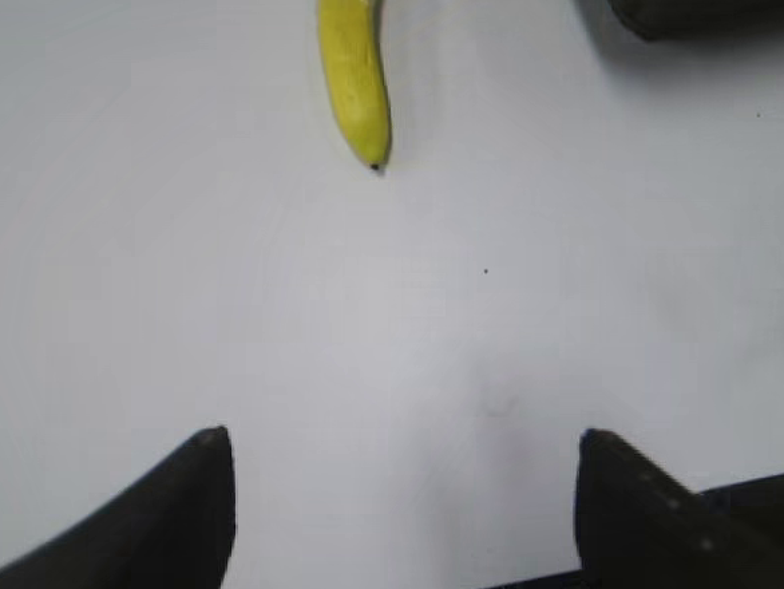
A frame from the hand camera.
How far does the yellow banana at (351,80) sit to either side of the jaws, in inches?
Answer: left: 1.0 in
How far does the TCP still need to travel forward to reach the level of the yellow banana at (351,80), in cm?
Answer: 27.0 cm
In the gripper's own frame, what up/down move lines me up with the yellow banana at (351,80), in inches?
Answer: up: 2.4 in
